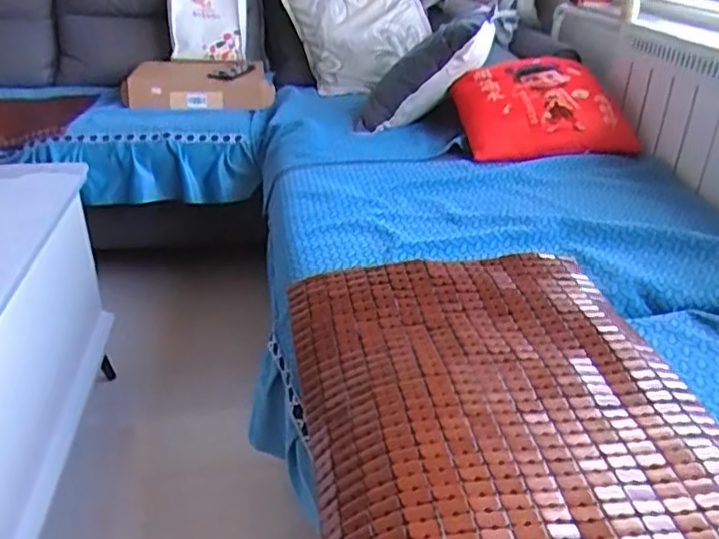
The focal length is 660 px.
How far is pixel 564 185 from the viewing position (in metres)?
1.26

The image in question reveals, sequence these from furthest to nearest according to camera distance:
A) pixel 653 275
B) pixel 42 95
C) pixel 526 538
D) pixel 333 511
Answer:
pixel 42 95
pixel 653 275
pixel 333 511
pixel 526 538

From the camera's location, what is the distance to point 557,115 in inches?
56.27

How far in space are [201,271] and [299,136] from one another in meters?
0.60

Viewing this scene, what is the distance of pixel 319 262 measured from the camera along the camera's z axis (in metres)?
1.01

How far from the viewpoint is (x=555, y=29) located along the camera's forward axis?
6.443ft

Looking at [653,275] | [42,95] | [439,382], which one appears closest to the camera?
[439,382]

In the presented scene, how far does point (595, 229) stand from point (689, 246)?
140 mm

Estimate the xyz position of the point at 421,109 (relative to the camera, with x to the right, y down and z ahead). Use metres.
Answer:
(0.144, -0.374, 1.549)

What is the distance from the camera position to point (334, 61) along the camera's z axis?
2.03m

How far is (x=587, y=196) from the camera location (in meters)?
1.21

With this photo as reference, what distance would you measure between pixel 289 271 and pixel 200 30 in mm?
1498

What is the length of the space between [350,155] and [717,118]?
28.20 inches

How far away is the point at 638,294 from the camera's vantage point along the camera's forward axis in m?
0.92

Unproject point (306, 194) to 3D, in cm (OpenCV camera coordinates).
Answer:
(-9.8, -14.0, 123.7)

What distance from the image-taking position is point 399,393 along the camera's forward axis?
72.1 centimetres

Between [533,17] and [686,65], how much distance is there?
2.735ft

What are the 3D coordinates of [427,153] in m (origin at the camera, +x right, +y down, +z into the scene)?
(0.150, -0.256, 1.467)

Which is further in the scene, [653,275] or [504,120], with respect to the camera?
[504,120]

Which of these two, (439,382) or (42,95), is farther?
(42,95)

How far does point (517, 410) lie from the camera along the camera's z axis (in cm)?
68.7

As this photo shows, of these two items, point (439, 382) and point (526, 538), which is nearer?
point (526, 538)

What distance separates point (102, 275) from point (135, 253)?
0.14 m
